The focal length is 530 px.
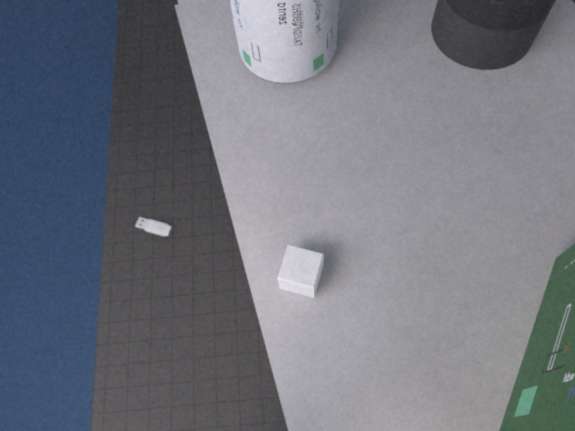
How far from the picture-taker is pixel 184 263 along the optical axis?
1.898 ft

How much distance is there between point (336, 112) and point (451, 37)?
0.098 meters

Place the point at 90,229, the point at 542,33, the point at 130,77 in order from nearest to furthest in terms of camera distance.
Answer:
the point at 542,33 → the point at 130,77 → the point at 90,229

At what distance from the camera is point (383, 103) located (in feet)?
1.254

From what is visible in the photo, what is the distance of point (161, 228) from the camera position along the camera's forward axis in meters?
0.589

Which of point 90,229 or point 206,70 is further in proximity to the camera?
point 90,229

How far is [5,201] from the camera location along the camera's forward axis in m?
1.411

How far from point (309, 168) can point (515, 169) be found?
0.138m

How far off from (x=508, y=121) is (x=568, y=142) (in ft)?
0.135

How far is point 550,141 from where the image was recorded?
363 millimetres

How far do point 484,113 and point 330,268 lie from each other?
159 millimetres

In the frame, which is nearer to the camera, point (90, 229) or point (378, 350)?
point (378, 350)

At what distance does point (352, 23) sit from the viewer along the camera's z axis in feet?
1.357

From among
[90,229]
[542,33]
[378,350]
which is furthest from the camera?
[90,229]

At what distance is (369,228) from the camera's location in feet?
1.128

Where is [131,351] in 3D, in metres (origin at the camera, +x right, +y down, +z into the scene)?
(-0.160, 0.140, 0.543)

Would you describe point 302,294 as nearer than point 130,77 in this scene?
Yes

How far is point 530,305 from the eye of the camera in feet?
1.046

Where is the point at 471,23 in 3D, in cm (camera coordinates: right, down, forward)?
(12.3, -12.9, 35.7)

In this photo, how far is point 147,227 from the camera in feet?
1.937

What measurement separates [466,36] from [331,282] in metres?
0.196

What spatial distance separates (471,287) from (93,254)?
1.178 metres

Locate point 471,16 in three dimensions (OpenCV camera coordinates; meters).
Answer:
(0.122, -0.132, 0.352)
